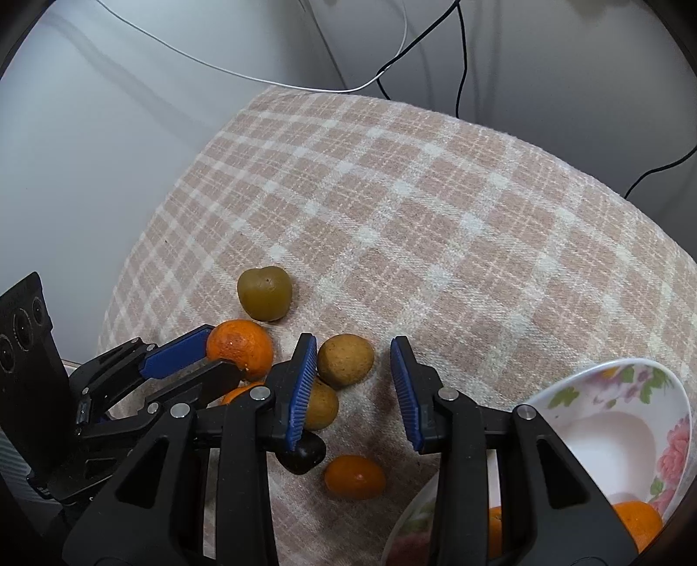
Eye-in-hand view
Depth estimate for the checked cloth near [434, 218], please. 147 mm.
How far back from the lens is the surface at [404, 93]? 334 mm.
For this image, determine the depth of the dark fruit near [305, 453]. 107 mm.
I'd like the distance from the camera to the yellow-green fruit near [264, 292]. 140 mm.
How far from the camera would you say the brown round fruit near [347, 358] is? 118 mm.
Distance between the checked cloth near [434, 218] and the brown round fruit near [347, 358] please 91 mm.
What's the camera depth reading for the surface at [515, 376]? 106 mm.
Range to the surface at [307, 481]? 115 mm.
